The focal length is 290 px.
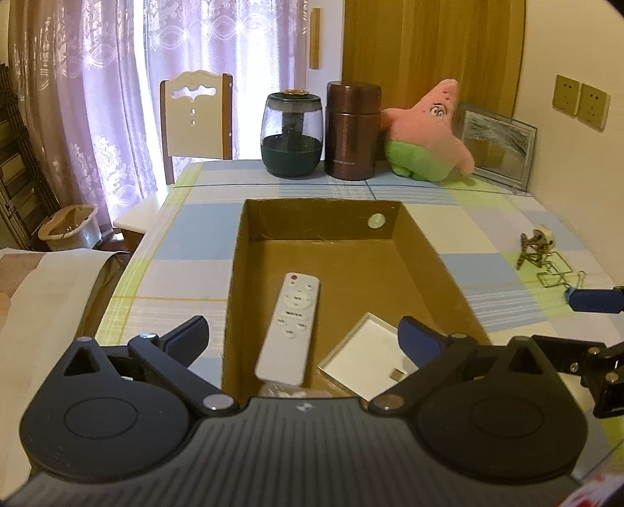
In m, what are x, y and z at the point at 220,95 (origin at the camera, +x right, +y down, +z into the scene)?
(-0.331, -0.597, 1.006)

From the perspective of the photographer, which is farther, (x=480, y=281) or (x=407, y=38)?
(x=407, y=38)

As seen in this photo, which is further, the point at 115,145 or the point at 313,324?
the point at 115,145

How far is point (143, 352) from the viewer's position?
0.255ft

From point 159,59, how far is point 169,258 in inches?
50.46

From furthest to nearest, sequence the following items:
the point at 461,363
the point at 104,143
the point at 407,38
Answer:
the point at 104,143 → the point at 407,38 → the point at 461,363

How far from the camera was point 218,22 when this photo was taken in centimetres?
101.6

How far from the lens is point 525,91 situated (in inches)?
20.38

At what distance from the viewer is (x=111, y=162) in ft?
4.371

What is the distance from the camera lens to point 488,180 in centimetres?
60.3

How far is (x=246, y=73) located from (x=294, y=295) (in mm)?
1298

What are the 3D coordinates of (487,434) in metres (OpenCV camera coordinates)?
(0.038, 0.039, 0.042)

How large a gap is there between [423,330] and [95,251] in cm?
100.8

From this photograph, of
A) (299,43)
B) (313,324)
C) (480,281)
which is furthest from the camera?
(299,43)

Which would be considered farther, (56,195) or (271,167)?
(56,195)

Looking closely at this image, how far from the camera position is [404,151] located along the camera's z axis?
21.26 inches

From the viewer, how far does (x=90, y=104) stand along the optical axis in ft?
3.646

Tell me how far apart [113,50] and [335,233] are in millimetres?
1512

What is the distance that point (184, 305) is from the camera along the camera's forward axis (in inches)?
11.76

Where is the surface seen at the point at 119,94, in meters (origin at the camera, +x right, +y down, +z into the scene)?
(-0.950, -0.784, 1.127)

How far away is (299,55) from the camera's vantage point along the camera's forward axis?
117.3cm

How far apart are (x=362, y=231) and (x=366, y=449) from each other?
368 millimetres

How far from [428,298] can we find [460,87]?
0.558m
